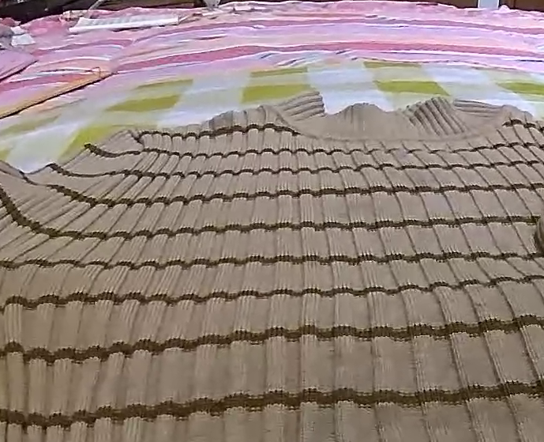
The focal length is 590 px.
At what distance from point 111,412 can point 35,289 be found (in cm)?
7.3

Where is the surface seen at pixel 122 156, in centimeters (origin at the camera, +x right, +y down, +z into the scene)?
(-8.6, -3.9, 33.4)

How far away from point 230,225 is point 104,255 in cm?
5.7

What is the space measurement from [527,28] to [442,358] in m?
0.89

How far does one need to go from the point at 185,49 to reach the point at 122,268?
61.4cm

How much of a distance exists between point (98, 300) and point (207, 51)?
0.59 metres

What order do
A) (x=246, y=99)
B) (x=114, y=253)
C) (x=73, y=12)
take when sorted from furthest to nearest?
(x=73, y=12) > (x=246, y=99) > (x=114, y=253)

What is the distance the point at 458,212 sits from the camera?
266 mm

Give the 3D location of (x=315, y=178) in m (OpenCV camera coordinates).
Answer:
(0.022, -0.022, 0.304)

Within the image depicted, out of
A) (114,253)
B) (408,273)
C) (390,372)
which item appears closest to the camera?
(390,372)

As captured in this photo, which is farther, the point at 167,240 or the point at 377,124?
the point at 377,124

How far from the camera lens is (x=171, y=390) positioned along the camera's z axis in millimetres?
177

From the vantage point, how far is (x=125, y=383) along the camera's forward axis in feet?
0.60

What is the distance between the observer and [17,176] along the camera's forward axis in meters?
0.31

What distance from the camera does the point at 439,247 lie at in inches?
9.42

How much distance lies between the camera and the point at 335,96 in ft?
1.55

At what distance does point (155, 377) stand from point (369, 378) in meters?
0.07

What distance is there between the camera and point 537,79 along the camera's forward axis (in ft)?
1.76

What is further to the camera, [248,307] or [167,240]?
[167,240]

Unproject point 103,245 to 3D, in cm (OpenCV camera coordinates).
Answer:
(-7.4, 0.8, 25.2)

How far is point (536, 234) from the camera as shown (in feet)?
0.79

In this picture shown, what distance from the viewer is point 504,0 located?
104.28 inches
